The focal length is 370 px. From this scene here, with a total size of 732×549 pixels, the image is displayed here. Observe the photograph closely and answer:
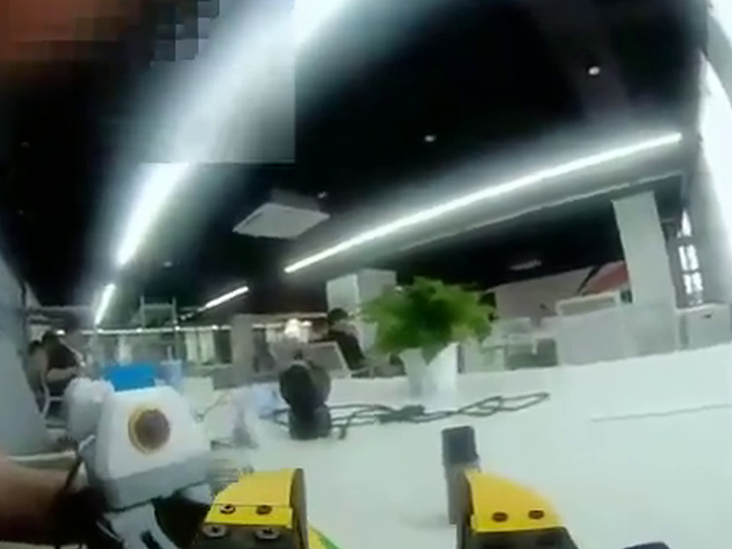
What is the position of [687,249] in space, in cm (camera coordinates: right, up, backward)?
(448.1, 43.9, -377.1)

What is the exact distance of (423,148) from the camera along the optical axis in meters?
3.281

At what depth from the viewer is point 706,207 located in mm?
2966

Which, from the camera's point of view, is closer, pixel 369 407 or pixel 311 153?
pixel 369 407

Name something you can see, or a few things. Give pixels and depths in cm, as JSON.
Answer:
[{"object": "potted plant", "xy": [427, 330], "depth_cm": 90.2}, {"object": "dark upright cylinder", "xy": [459, 453], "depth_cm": 25.2}]

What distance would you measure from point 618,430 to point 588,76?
2.932 meters

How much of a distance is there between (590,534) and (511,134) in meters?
3.475

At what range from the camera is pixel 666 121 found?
2619mm

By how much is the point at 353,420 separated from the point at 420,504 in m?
0.446

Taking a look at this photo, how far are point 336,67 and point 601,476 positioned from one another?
8.415 ft

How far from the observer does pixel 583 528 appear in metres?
0.181

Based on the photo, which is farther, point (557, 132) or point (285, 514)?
point (557, 132)

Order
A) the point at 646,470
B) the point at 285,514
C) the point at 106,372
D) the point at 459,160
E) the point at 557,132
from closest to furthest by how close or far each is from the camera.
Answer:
the point at 285,514, the point at 646,470, the point at 106,372, the point at 557,132, the point at 459,160

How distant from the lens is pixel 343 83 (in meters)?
2.382

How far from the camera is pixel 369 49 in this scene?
2.083 m

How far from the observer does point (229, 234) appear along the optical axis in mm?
4531

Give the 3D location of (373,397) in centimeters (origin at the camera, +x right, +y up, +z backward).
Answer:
(1.7, -34.9, -101.6)

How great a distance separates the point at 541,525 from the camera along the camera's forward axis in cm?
6.4
